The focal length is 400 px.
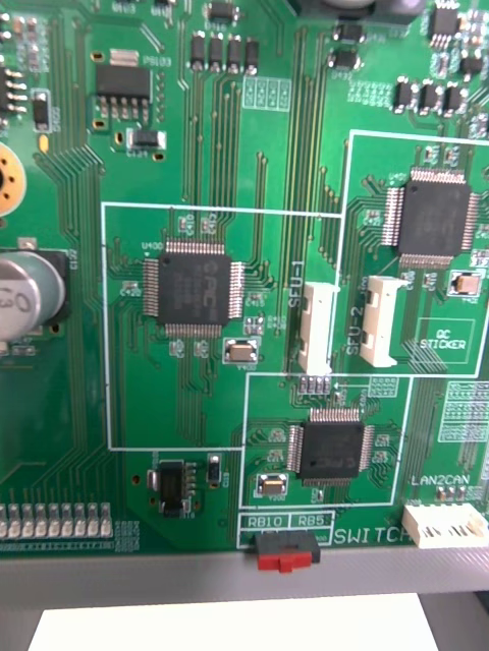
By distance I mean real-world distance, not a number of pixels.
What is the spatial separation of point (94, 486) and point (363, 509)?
0.044m

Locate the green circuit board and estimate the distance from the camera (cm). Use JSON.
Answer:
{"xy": [122, 306], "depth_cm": 5.6}

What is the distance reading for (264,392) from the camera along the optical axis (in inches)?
2.39

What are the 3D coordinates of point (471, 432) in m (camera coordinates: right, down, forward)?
(0.039, 0.018, 0.066)

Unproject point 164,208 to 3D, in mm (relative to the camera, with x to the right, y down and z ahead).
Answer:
(-10, -16, 53)

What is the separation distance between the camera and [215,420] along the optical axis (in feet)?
0.201

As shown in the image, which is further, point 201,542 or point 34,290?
point 201,542

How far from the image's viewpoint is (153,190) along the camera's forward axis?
0.053m

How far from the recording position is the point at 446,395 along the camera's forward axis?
64mm

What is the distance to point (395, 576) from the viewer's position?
0.237ft

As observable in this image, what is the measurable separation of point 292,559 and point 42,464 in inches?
1.63

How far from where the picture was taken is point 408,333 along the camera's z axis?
61 millimetres

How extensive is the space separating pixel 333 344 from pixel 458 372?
2.2 centimetres

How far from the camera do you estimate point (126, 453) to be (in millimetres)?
61

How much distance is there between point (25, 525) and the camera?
0.204 feet

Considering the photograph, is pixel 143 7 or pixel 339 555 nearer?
pixel 143 7
